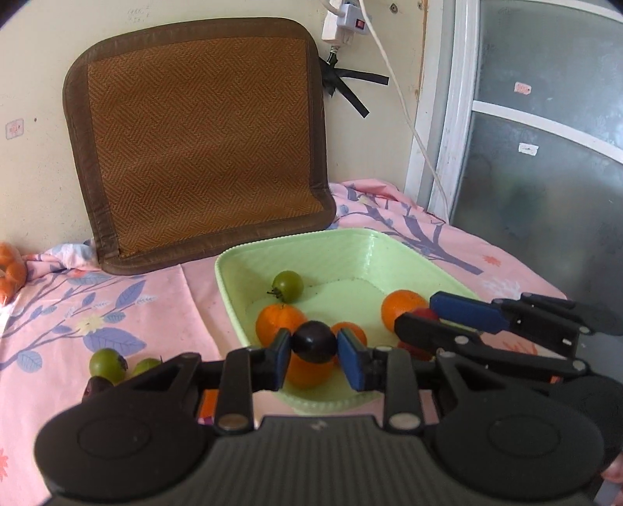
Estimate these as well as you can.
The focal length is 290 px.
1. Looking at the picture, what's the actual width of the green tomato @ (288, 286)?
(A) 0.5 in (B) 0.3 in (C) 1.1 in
C
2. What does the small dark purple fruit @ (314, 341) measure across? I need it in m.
0.023 m
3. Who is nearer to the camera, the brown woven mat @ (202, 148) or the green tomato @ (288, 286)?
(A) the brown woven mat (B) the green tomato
B
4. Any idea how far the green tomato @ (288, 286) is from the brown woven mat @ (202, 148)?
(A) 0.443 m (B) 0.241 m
B
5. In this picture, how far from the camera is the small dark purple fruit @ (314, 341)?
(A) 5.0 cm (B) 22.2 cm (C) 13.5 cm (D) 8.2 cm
C
